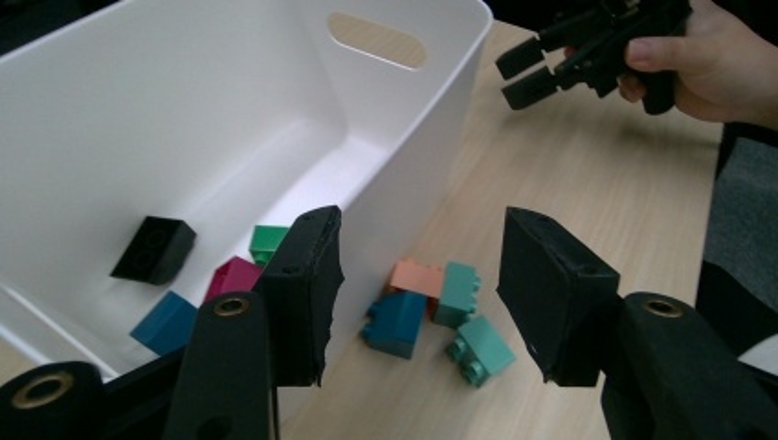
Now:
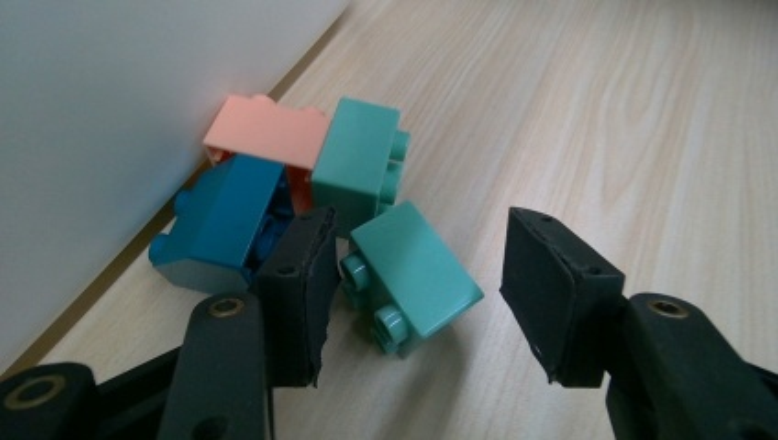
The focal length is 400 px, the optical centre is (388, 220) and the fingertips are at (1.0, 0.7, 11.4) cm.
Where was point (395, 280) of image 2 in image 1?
[477, 349]
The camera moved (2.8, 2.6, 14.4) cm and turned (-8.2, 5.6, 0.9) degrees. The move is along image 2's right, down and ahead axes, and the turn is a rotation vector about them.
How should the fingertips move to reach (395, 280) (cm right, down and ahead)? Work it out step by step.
Match in image 1: (477, 349)
Lens distortion: small
Corrected for the turn = (477, 349) rotated by (8.2, -5.6, -0.9) degrees = (436, 286)
Shift in x = 436 - 395 = 41 px
Pixels from centre = 436 - 388 = 48 px
Depth = (focal length · move right - pixels from centre · move ahead) / shift = (400 · 2.8 - 48 · 14.4) / 41 = (1120 - 691.2) / 41 = 428.8 / 41 = 10.5 cm
Right of the camera = (x - centre x) · depth / focal length = (395 - 388) · 10.5 / 400 = 0.2 cm
Down from the camera = (y - centre y) · depth / focal length = (280 - 220) · 10.5 / 400 = 1.6 cm
Offset = (right, down, depth) - fingertips = (0.2, 1.6, 10.5) - (1.0, 0.7, 11.4) = (-0.8, 0.9, -0.9) cm
Would closing now pinch that exact spot? yes
